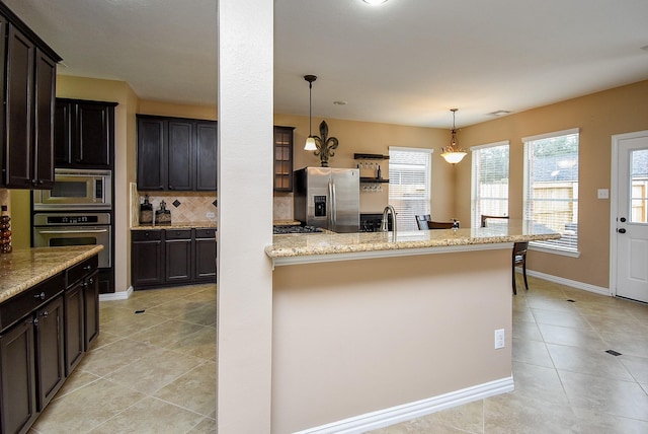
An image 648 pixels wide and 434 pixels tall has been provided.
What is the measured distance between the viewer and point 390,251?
6.09 feet

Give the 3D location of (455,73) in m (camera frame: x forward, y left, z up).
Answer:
(3.94, -1.52, 1.66)

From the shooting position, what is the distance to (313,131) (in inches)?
238

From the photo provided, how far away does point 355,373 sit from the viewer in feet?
6.21

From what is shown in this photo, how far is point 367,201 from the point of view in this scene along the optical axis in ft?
21.3

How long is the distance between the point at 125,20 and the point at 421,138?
5.46 m

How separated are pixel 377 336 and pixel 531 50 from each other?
3.19 metres

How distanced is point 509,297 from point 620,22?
2502 mm

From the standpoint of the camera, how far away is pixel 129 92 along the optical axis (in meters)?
4.43

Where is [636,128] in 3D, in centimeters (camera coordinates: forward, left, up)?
(421, -387, 110)

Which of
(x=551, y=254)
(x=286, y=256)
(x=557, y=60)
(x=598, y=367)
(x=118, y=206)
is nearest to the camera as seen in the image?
(x=286, y=256)

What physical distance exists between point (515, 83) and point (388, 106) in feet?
5.86

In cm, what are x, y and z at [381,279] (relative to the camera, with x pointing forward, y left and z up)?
(193, -33, -35)

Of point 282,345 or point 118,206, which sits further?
point 118,206

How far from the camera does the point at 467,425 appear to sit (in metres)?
1.96

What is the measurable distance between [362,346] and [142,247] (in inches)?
151

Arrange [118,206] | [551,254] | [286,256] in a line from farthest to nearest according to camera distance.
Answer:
[551,254] > [118,206] > [286,256]

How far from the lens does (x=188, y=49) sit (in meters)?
3.33

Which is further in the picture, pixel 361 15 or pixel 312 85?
pixel 312 85

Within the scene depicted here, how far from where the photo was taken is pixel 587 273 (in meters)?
4.79

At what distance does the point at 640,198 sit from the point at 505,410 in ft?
12.4

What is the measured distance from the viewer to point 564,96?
190 inches

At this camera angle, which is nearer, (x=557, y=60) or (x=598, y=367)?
(x=598, y=367)
